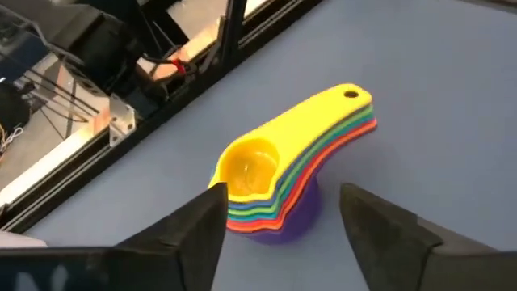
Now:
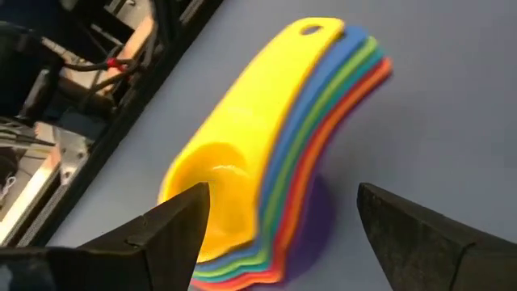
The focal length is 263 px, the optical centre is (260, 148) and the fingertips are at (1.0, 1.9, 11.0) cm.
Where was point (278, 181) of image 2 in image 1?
[293, 174]
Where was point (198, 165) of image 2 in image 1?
[246, 149]
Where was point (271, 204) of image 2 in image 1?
[285, 184]
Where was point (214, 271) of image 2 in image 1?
[240, 211]
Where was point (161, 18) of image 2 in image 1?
[224, 40]
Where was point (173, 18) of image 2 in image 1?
[233, 42]
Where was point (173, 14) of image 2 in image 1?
[234, 39]
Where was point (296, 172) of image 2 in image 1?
[305, 170]
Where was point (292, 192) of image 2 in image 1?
[299, 181]
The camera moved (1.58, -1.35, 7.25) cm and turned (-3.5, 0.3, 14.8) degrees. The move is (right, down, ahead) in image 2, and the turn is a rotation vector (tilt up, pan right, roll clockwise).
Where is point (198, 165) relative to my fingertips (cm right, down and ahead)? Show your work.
Match in image 1: (246, 149)
Lens distortion: small
With the camera's turn undone = (246, 149) rotated by (3.5, -0.3, -14.8) degrees = (243, 137)
Parallax in x = 243 - 198 = 45 px
Pixels from centre = 243 - 260 = -17 px
Depth = (focal length · move right - pixels from centre · move ahead) / parallax = (263 · 1.58 - (-17) · 7.25) / 45 = (415.54 - (-123.25)) / 45 = 538.79 / 45 = 12.0 cm
Right of the camera = (x - centre x) · depth / focal length = (198 - 260) · 12.0 / 263 = -2.8 cm
Down from the camera = (y - centre y) · depth / focal length = (165 - 148) · 12.0 / 263 = 0.8 cm
From the fingertips = (right, down, depth) - fingertips = (-2.8, 0.8, 12.0) - (1.0, 1.9, 11.0) = (-3.8, -1.1, 1.0) cm
Between the fingers? maybe
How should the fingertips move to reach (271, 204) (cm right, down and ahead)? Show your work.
Match in image 1: (285, 184)
Lens distortion: small
With the camera's turn undone = (285, 184) rotated by (3.5, -0.3, -14.8) degrees = (290, 161)
Parallax in y = 161 - 204 = -43 px
Pixels from centre = 161 - 148 = 13 px
Depth = (focal length · move down - pixels from centre · move ahead) / parallax = (263 · (-1.35) - 13 · 7.25) / (-43) = (-355.05 - 94.25) / (-43) = -449.3 / (-43) = 10.4 cm
Right of the camera = (x - centre x) · depth / focal length = (271 - 260) · 10.4 / 263 = 0.4 cm
Down from the camera = (y - centre y) · depth / focal length = (204 - 148) · 10.4 / 263 = 2.2 cm
From the fingertips = (right, down, depth) - fingertips = (0.4, 2.2, 10.4) - (1.0, 1.9, 11.0) = (-0.6, 0.3, -0.6) cm
Between the fingers? yes
